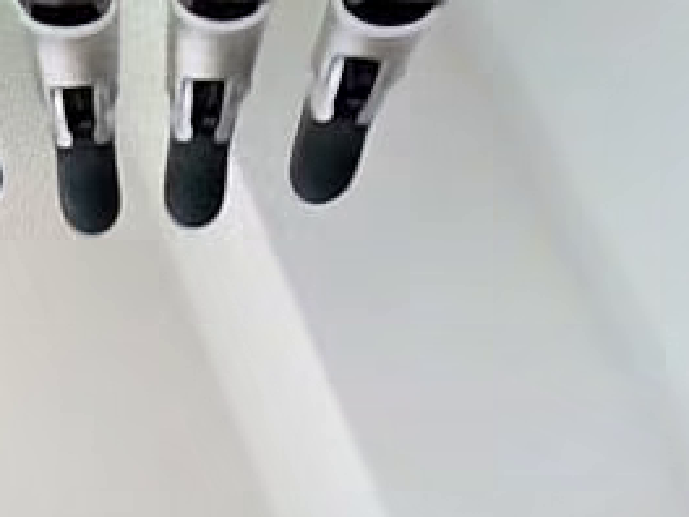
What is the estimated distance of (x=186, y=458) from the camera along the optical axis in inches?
62.26

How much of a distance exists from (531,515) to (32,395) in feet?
2.910

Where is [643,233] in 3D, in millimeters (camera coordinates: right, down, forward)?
(446, -33, 1468)

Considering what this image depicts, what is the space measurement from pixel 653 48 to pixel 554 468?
2.137ft

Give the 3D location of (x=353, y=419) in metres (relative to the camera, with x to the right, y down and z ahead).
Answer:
(0.014, 0.253, 1.330)

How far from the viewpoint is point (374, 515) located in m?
1.349

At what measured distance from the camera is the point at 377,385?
1.355 m

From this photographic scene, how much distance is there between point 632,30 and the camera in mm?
1360

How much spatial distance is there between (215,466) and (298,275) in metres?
0.505

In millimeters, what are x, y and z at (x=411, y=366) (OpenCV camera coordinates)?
(101, 175, 1383)

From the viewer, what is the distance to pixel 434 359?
1.402 metres

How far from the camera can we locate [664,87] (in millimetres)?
1355

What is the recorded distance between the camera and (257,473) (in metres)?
1.634

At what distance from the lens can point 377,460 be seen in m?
1.336

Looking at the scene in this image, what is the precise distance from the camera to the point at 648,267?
1.486m
